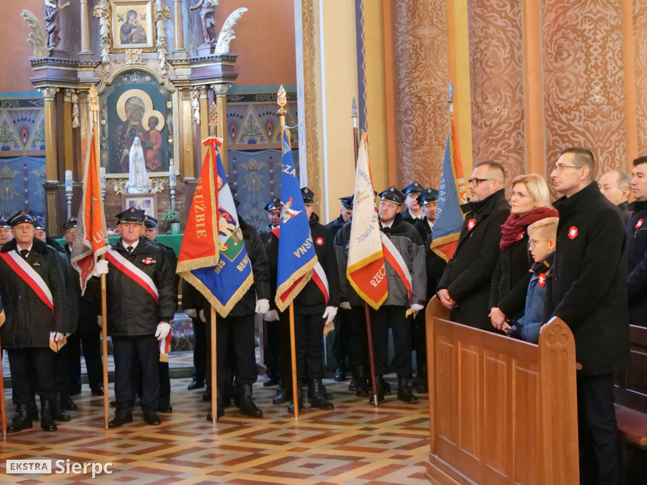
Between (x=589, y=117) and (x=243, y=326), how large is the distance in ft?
11.1

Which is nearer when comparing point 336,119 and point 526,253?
point 526,253

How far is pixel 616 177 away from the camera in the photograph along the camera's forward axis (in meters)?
5.27

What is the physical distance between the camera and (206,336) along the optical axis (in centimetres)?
733

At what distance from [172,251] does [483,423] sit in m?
4.60

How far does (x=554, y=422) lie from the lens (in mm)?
3508

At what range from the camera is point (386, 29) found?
998 centimetres

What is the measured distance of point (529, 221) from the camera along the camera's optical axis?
14.7 feet

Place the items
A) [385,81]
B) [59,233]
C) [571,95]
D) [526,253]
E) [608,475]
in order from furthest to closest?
1. [59,233]
2. [385,81]
3. [571,95]
4. [526,253]
5. [608,475]

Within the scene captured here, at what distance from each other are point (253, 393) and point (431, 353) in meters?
3.56

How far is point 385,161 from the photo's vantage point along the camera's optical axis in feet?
32.9

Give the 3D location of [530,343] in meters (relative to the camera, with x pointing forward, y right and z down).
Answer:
(3.70, 0.94, 0.46)

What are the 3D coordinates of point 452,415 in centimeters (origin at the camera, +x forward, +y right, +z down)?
(460, 73, 98)

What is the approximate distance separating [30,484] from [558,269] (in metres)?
3.43

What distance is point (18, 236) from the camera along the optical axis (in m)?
6.75

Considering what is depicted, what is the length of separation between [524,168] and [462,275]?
4.77ft

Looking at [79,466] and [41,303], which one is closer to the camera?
[79,466]

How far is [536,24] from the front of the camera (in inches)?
241

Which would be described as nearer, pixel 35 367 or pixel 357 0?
pixel 35 367

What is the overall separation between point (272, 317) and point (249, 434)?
1520 millimetres

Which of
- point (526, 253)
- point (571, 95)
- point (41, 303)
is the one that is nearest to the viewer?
point (526, 253)

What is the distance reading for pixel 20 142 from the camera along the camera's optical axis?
52.1 feet

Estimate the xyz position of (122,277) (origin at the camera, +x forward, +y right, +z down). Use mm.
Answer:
(6859, -1700, 296)
